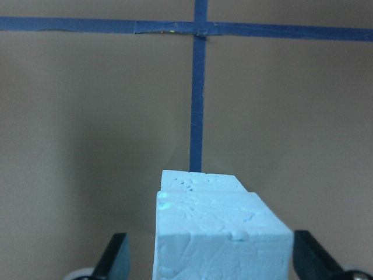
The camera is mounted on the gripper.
From the viewpoint of this photo, the point at (242, 209) is 6.3 inches away.
The top block at (221, 233) lies at a distance from the point at (237, 110) of about 4.6 inches.
Relative to the camera, the top block at (221, 233) sits at a depth of 5.0 inches.
The scene depth at the point at (97, 74) is 8.2 inches.
